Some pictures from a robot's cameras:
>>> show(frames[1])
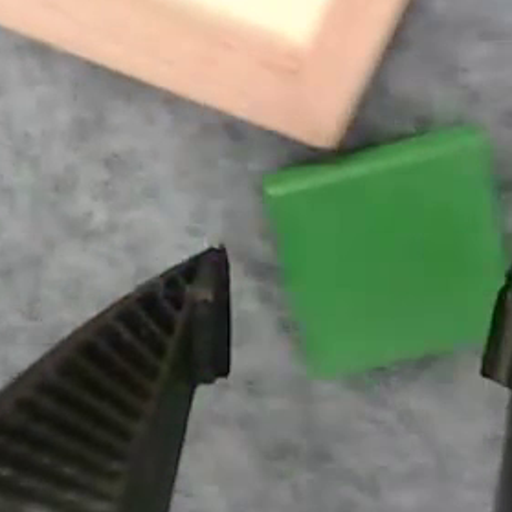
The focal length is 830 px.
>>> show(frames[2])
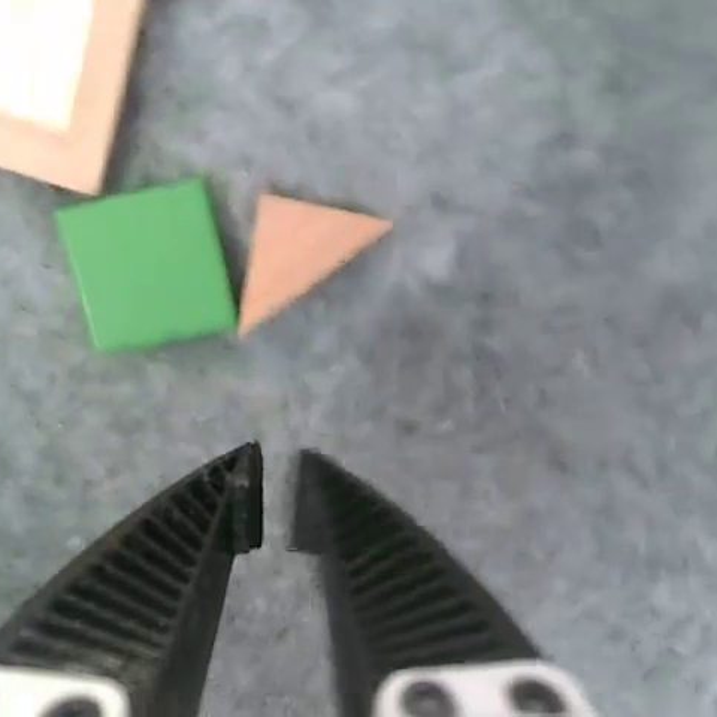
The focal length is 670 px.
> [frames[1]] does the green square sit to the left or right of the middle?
right
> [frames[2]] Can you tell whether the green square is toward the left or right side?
left
